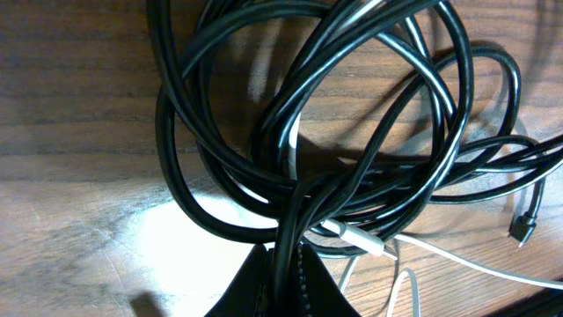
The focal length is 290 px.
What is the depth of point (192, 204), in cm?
8.9
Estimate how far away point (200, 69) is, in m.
0.078
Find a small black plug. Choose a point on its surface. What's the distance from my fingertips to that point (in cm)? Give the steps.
Where the fingertips would meet: pixel (280, 260), depth ≈ 9.5 cm
Small black plug: pixel (522, 228), depth ≈ 19.8 cm
Forward = object depth - fingertip depth = 19.8 - 9.5 = 10.3 cm
Right of the fingertips ≈ 16.9 cm
Down from the fingertips ≈ 1.5 cm
Straight-line distance = √(forward² + right² + down²) = √(10.3² + 16.9² + 1.5²) = 19.8 cm
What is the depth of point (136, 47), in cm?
7.6
